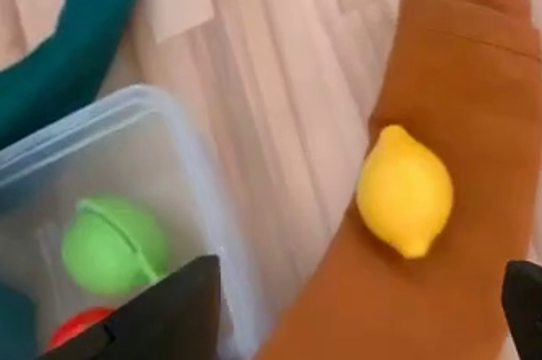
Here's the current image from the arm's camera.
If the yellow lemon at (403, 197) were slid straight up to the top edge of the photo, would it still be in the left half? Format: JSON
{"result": "no"}
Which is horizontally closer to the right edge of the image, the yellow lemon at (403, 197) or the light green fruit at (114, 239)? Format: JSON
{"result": "the yellow lemon"}
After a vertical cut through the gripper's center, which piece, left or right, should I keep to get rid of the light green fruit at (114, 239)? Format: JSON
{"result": "right"}
